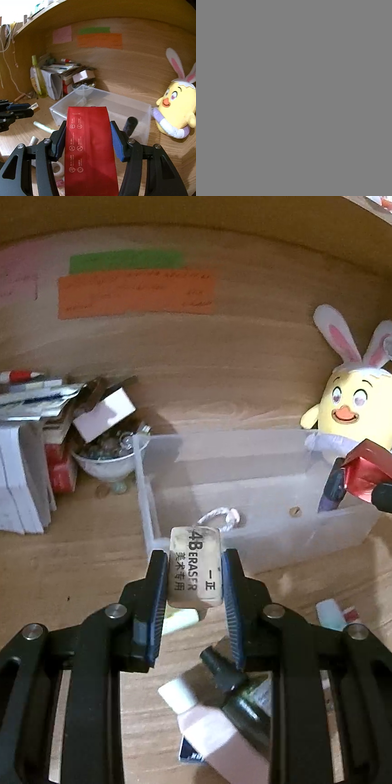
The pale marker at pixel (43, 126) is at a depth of 259 mm.
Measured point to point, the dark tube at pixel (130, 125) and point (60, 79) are 333 mm apart.
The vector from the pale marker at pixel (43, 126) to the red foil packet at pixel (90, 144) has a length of 244 mm.
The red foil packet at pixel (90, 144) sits 91 mm from the camera.
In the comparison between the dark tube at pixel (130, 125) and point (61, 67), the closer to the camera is the dark tube at pixel (130, 125).
